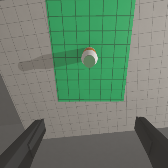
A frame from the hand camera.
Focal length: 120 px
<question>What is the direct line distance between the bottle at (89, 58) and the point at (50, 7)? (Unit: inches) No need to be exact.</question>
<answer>9 inches</answer>
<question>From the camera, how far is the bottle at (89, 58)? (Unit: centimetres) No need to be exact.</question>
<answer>29 centimetres</answer>
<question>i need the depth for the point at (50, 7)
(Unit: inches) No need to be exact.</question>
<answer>15 inches</answer>
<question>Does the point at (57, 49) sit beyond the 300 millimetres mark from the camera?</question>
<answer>yes</answer>
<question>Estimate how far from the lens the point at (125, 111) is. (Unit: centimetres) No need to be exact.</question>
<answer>52 centimetres</answer>
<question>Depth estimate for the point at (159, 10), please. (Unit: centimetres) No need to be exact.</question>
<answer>36 centimetres</answer>
